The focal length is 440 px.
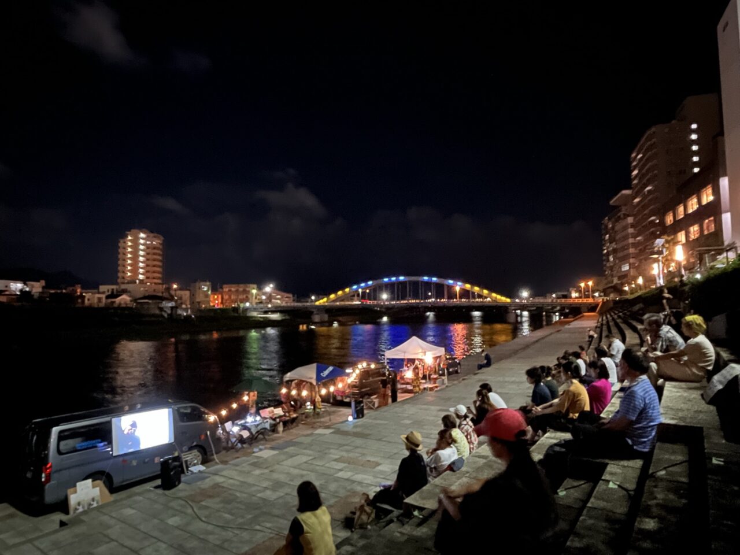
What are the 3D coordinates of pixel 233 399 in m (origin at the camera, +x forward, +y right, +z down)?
(26.66, -8.20, 7.33)

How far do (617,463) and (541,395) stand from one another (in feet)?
13.9

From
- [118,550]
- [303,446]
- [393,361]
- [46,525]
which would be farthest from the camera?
[393,361]

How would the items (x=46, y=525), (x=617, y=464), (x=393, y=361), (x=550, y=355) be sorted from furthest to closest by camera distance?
1. (x=393, y=361)
2. (x=550, y=355)
3. (x=46, y=525)
4. (x=617, y=464)

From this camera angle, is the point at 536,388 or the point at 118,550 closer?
the point at 118,550

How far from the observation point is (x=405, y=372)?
2269 centimetres

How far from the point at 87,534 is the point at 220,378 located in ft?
99.8

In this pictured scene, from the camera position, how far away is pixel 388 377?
1914 cm

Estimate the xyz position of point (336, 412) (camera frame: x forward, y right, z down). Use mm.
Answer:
(15969, -1215, 4850)

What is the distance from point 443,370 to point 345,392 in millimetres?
7247

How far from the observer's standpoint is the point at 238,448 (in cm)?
1236

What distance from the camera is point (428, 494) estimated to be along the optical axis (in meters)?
5.50

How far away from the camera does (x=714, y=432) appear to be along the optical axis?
197 inches

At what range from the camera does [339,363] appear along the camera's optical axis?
43.2 meters

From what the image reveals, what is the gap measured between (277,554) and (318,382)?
13291mm

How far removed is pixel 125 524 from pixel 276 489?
94.2 inches

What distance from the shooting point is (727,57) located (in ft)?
71.3

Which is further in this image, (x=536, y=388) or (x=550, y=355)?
(x=550, y=355)

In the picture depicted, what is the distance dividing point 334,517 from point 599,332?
101 ft

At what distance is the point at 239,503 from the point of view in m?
7.55

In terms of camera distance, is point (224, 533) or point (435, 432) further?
point (435, 432)

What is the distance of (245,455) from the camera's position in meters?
11.1

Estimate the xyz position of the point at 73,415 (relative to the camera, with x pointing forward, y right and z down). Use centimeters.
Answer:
(972, -649, 302)
